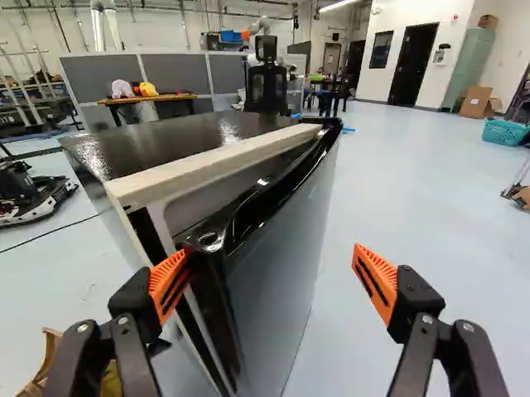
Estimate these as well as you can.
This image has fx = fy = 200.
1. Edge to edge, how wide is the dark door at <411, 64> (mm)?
Just about 835 mm.
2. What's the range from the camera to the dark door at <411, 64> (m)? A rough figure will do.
It's roughly 5.34 m from the lens.
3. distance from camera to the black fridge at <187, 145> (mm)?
Looks like 303 mm.
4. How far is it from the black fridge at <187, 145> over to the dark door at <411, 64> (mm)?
Roughly 7487 mm in a straight line.
